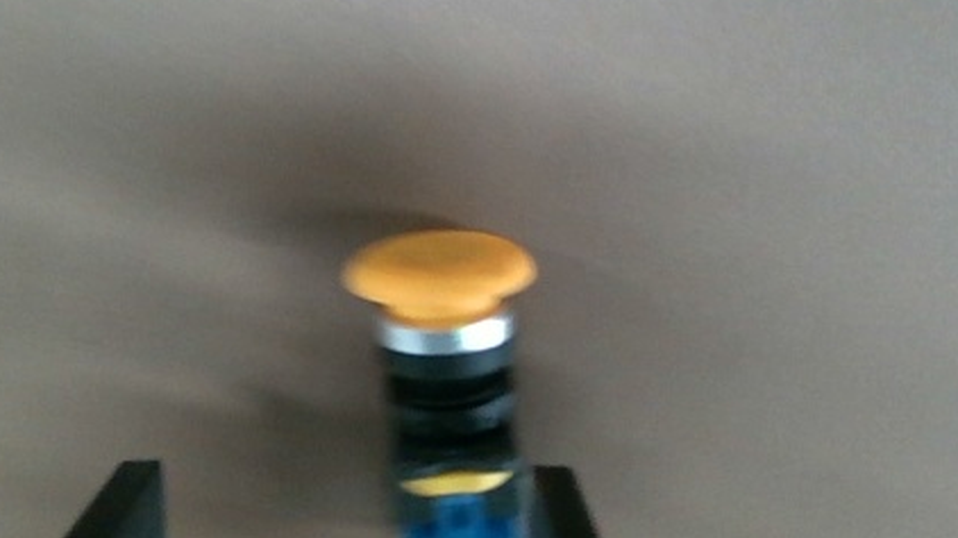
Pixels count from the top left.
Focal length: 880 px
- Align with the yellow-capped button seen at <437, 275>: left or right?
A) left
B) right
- B
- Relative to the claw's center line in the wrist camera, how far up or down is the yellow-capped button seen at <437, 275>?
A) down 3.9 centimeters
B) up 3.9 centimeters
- B
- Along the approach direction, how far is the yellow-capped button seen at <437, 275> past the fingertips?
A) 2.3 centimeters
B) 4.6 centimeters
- A
